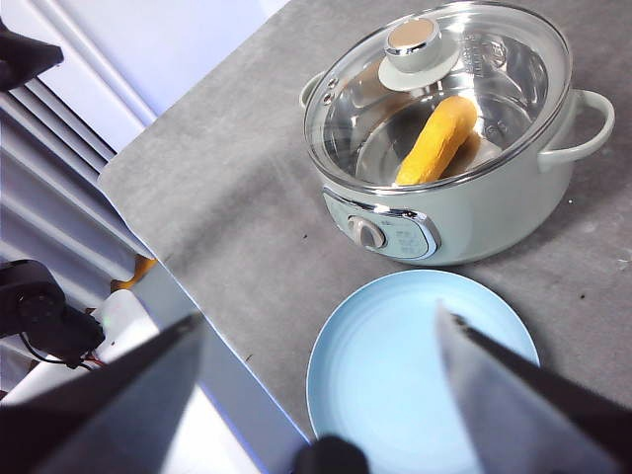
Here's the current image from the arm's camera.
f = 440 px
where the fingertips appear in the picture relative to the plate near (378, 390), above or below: above
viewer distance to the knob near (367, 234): 40.4 centimeters
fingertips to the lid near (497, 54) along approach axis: 35.7 centimeters
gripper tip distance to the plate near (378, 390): 29.8 centimeters
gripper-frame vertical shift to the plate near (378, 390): 20.5 centimeters down
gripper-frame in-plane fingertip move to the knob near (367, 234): 4.1 centimeters to the right; 7.3 centimeters down
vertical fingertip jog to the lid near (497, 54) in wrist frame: 7.9 centimeters up
